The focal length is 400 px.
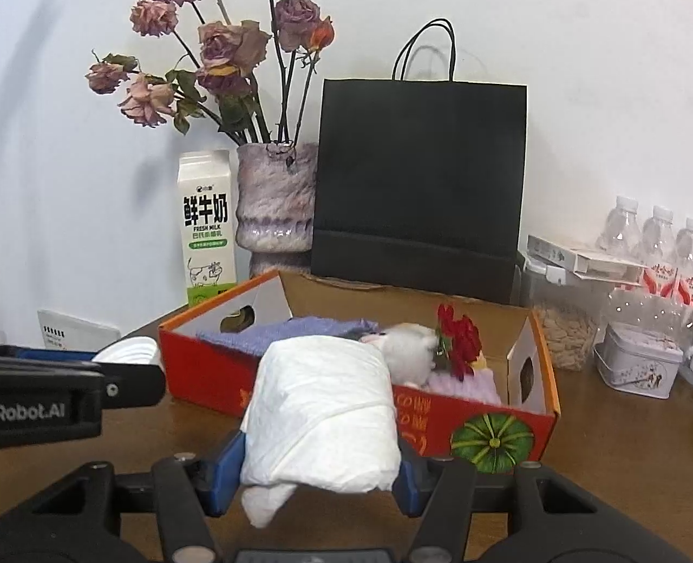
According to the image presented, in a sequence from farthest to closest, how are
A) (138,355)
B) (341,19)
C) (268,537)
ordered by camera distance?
(341,19) > (268,537) > (138,355)

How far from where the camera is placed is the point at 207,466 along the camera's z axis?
9.0cm

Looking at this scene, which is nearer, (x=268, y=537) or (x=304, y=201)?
(x=268, y=537)

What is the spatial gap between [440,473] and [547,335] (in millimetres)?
402

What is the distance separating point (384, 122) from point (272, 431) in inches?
16.30

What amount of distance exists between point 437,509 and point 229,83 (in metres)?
0.460

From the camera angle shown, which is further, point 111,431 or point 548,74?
point 548,74

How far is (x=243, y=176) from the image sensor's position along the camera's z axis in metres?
0.502

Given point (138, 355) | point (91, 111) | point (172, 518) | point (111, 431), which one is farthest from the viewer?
point (91, 111)

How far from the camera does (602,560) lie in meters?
0.043

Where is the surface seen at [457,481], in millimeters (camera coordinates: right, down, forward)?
(25, 43, 78)

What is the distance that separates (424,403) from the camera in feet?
0.814

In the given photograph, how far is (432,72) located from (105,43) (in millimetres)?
696

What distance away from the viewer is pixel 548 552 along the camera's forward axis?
0.048 m

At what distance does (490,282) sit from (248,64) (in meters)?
0.363

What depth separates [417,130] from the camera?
1.424 ft

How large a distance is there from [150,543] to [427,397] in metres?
0.197

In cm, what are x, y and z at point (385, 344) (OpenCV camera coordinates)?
(3.0, 4.8, 30.5)

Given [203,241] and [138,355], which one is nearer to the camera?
[138,355]

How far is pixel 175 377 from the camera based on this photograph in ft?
1.069

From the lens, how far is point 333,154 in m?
0.475

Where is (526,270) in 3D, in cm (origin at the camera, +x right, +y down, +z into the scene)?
(20.4, -1.8, 42.5)

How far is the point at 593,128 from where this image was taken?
0.447 m
